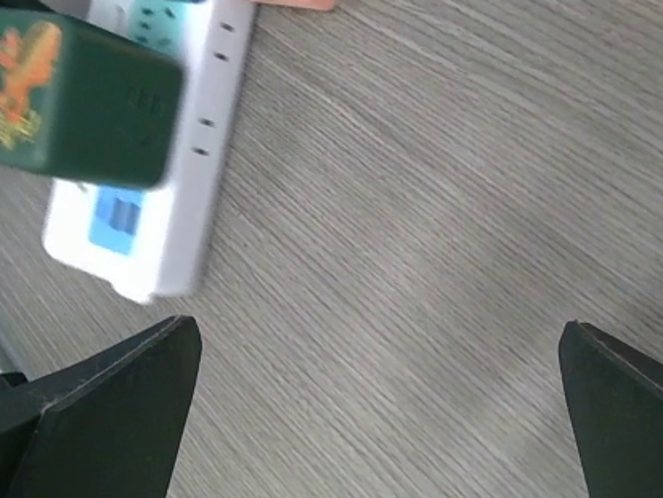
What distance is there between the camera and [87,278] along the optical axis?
0.35m

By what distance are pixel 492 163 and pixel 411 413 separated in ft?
0.32

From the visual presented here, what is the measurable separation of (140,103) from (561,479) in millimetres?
205

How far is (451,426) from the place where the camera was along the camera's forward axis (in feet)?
0.74

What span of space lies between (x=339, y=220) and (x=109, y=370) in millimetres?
159

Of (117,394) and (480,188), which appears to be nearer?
(117,394)

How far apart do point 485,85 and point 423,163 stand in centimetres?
3.7

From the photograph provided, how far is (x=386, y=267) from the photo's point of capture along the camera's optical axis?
0.807 ft

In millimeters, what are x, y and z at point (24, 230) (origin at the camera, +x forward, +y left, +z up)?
(382, 178, 11)

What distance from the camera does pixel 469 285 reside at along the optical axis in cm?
22.6

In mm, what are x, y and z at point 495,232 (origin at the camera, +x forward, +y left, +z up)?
(222, -59, 6)

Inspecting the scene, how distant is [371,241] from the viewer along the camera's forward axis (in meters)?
0.25

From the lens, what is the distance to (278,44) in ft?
0.92

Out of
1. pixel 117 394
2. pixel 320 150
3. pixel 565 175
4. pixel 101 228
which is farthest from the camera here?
pixel 101 228

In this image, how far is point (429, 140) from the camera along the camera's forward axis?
238mm

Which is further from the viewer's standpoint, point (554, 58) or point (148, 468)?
point (554, 58)

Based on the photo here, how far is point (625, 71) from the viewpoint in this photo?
0.654ft

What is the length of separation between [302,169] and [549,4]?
4.61 inches

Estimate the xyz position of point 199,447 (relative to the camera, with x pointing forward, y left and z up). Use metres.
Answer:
(0.296, 0.061, -0.092)

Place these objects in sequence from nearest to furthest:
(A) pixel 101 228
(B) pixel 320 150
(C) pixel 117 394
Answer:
(C) pixel 117 394 → (B) pixel 320 150 → (A) pixel 101 228

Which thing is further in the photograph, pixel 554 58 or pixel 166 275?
pixel 166 275

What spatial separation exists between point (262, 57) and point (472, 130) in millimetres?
110

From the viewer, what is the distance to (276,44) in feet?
0.93
